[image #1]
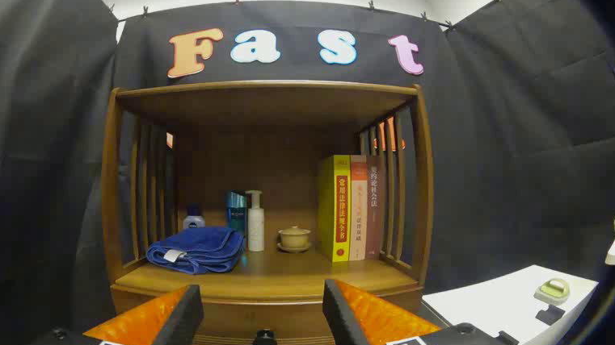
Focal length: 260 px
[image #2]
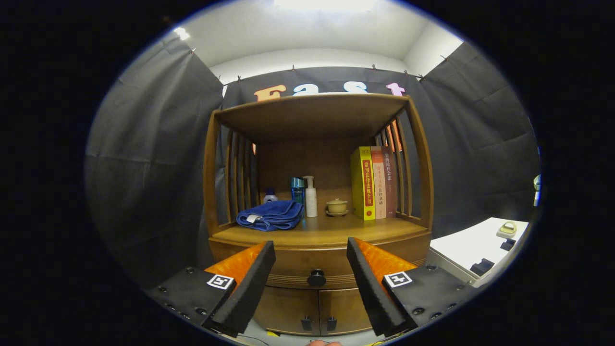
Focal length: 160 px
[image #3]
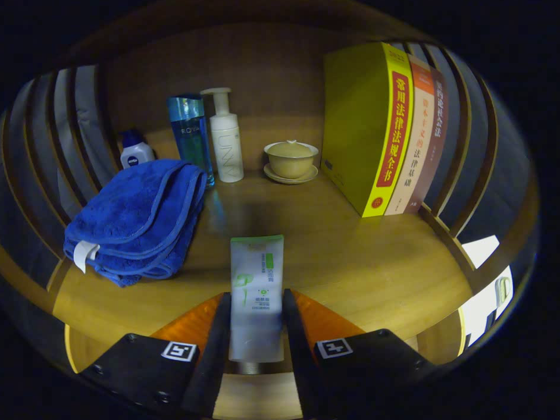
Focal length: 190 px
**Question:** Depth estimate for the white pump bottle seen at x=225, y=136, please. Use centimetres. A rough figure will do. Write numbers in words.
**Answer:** Twenty-seven centimetres

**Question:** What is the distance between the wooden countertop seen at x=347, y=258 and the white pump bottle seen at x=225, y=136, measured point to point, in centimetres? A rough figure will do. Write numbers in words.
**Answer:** Twenty-five centimetres

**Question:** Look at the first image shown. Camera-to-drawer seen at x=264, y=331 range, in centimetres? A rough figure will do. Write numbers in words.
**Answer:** Thirty-five centimetres

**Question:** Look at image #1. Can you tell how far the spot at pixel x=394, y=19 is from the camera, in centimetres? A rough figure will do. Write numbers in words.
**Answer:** One hundred thirty-eight centimetres

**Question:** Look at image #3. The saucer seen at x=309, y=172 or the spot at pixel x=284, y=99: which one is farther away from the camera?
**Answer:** The saucer seen at x=309, y=172

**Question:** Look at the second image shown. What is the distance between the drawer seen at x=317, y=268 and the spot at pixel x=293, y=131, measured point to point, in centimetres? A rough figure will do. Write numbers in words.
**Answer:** Fifty-four centimetres

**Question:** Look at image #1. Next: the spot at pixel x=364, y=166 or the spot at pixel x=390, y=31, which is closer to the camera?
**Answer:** The spot at pixel x=364, y=166

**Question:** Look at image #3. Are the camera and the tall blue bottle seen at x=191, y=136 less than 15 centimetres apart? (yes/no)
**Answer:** No

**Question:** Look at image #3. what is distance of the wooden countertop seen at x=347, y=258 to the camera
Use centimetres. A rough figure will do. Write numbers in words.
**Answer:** Nineteen centimetres

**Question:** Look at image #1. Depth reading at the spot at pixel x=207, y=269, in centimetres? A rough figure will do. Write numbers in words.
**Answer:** Forty-six centimetres

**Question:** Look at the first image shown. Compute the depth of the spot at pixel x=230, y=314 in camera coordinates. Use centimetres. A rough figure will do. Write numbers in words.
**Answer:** Thirty-five centimetres

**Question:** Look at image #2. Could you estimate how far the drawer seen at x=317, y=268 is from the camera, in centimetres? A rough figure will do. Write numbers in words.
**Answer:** Twenty-nine centimetres

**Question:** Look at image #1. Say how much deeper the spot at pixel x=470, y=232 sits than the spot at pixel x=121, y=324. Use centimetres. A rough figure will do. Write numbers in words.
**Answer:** One hundred thirteen centimetres

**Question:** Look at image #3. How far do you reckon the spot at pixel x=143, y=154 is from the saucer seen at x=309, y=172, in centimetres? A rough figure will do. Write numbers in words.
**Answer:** Twenty-nine centimetres

